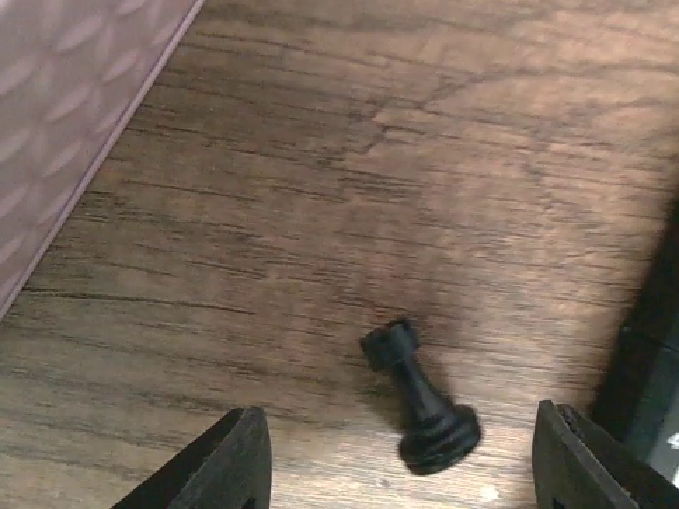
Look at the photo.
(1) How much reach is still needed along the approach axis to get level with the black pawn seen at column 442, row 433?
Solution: 1.2 centimetres
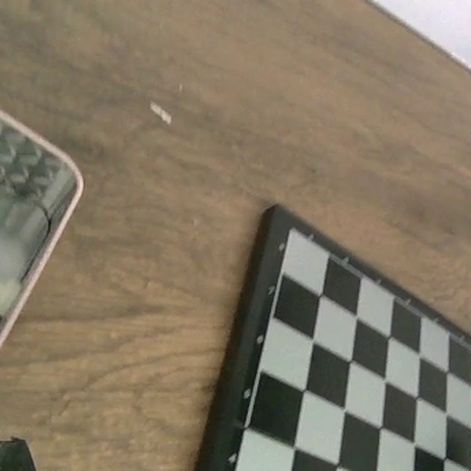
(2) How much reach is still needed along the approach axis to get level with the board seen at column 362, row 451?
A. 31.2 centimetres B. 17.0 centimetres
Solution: B
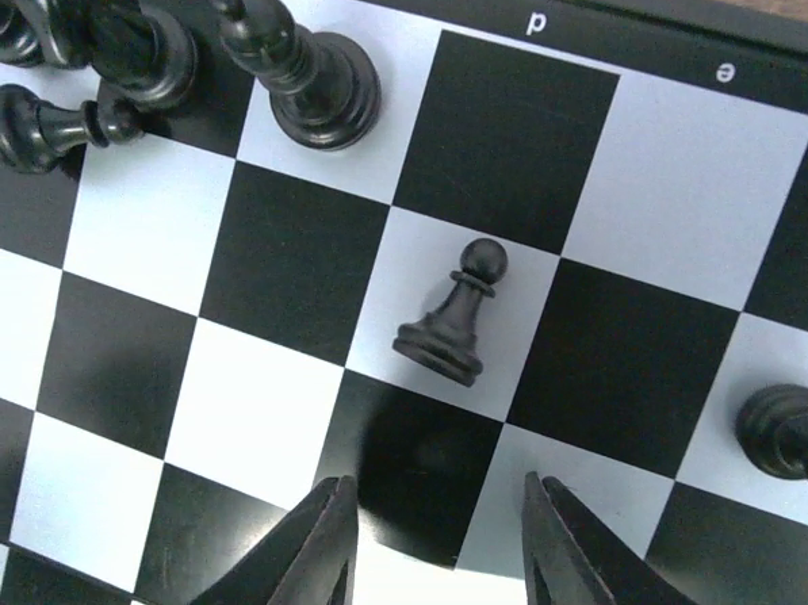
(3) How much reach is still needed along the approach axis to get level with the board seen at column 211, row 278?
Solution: 2.4 centimetres
